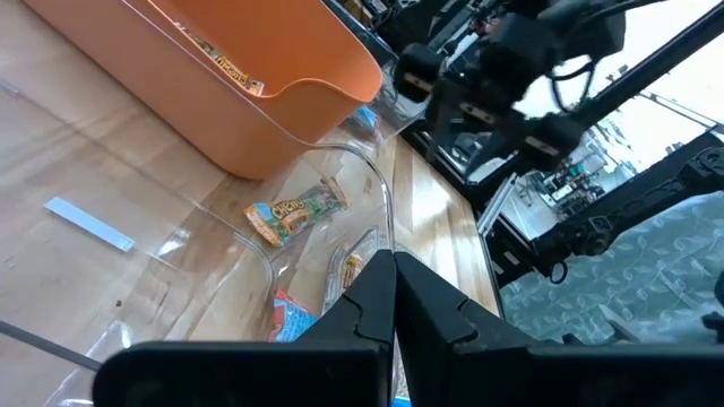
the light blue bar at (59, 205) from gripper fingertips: 185 mm.
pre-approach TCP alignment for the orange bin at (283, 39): 97 mm left, 91 mm up.
